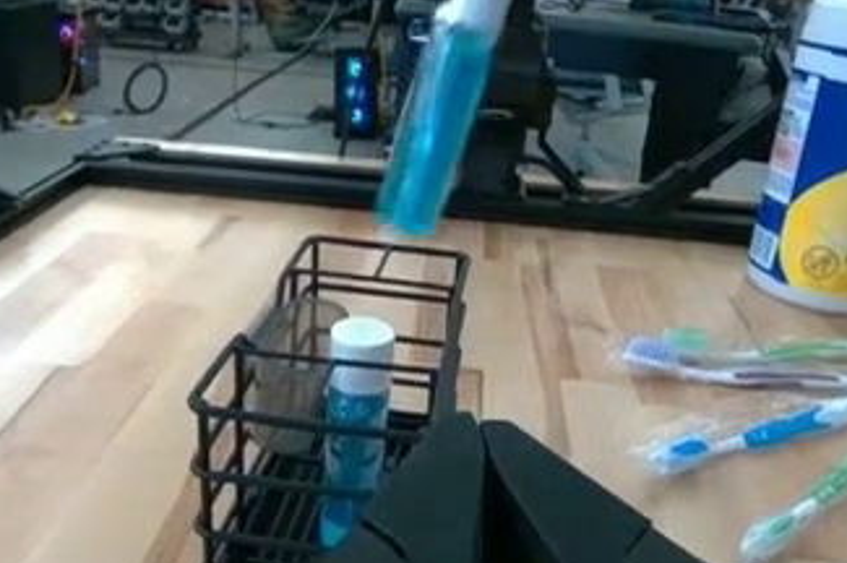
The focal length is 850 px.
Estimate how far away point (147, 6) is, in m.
4.50
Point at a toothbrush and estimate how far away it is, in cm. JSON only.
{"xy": [772, 533], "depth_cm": 38.5}
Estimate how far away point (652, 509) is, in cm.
40.0
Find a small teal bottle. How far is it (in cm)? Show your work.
Position in the image: (454, 71)
Edges: (413, 88), (474, 109)
Apparent size = √((474 − 413)² + (109 − 88)²) = 65 px
Real size ≈ 2.2 cm
Distance from the camera = focal length × real size / apparent size = 850 × 2.2 / 65 = 28.8 cm
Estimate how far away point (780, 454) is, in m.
0.45
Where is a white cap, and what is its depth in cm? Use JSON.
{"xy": [360, 337], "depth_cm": 33.5}
